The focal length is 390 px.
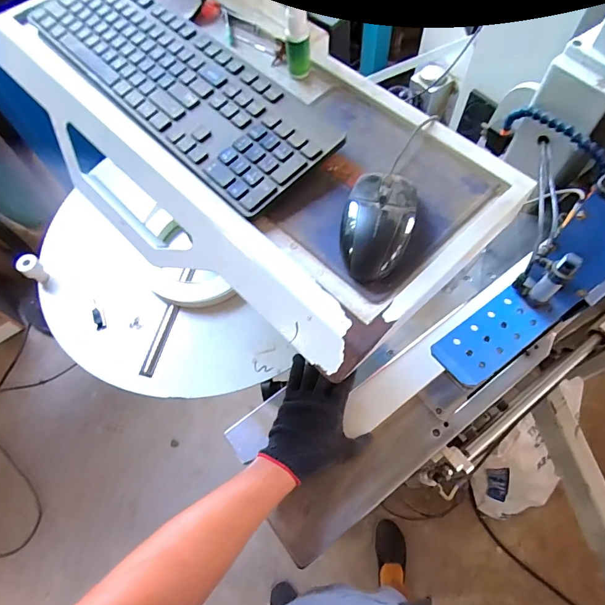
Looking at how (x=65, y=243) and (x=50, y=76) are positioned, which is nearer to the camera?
(x=50, y=76)

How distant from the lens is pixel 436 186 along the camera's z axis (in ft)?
1.272

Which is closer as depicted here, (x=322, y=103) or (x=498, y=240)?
(x=322, y=103)

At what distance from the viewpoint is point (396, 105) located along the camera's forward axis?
0.428m

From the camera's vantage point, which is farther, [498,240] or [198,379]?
[498,240]

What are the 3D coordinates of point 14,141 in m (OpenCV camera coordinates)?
(-1.159, -0.637, 1.650)

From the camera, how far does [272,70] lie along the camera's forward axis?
475 millimetres

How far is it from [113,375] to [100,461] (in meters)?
0.985

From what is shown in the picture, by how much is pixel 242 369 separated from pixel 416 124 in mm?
446

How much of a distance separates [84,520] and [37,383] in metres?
0.572

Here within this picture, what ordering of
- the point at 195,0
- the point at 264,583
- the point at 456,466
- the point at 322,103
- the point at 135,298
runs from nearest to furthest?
the point at 322,103
the point at 195,0
the point at 456,466
the point at 135,298
the point at 264,583

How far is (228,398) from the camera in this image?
4.781ft

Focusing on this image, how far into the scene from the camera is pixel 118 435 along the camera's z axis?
1.435 m

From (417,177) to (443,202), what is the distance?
0.037 meters

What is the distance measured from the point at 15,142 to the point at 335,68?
1.720 metres

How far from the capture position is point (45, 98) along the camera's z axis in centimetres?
48.0

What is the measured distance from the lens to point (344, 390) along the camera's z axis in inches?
21.16

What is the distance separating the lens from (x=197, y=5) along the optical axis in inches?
19.97

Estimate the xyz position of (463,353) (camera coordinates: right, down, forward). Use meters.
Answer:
(0.225, 0.074, 0.544)

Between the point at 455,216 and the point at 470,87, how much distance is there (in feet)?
2.409

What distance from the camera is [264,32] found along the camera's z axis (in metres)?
0.498

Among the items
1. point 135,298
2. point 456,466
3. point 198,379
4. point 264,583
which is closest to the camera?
point 456,466

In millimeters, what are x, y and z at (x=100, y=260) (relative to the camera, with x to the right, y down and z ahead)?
(-393, -77, 778)
